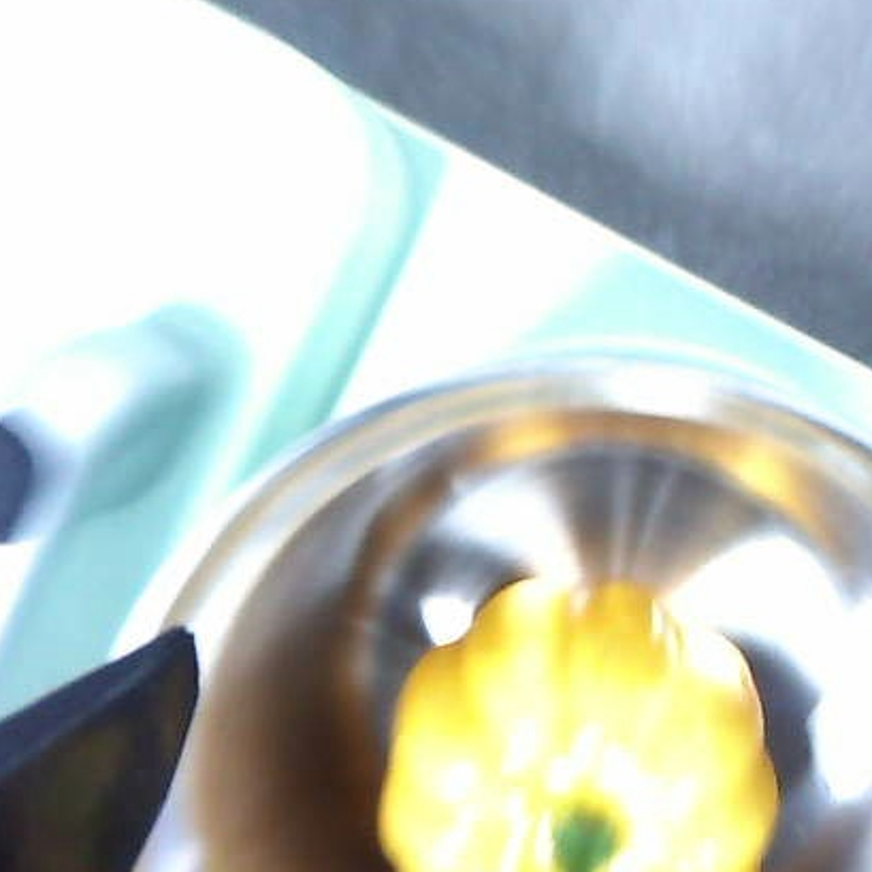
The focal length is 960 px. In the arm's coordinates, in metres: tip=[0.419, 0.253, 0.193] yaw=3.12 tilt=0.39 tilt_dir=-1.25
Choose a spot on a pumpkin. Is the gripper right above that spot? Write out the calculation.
Pumpkin: pixel (580, 768)
Where the gripper would land: (600, 578)
Error right in the picture ≈ -0.002 m
Error up in the picture ≈ -0.032 m
Picture right, in the arm's axes = (cos(yaw), sin(yaw)) = (cos(3.12), sin(3.12)) = (-1.000, 0.022)
Picture up, in the arm's axes = (-sin(yaw), cos(yaw)) = (-0.022, -1.000)
Move = error right × picture right + error up × picture up = -0.002 × (-1.000, 0.022) + (-0.032) × (-0.022, -1.000) = (0.003, 0.032) m
Goal = tip + move = (0.419, 0.253) + (0.003, 0.032) = (0.422, 0.285) m
Distance to move = √(0.003² + 0.032²) = 0.032 m
Lined up (within 0.02 m)? 0.032 ≥ 0.02, so no
